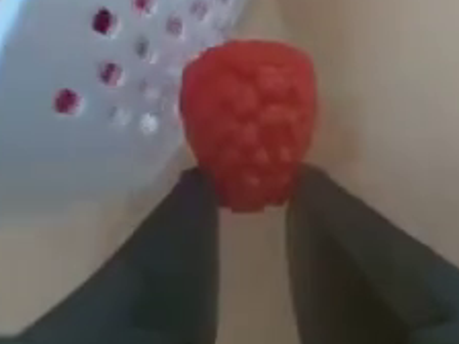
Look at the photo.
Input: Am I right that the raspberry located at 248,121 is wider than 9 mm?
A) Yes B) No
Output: A
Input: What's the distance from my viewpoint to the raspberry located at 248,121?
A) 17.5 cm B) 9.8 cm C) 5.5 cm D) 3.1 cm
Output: B
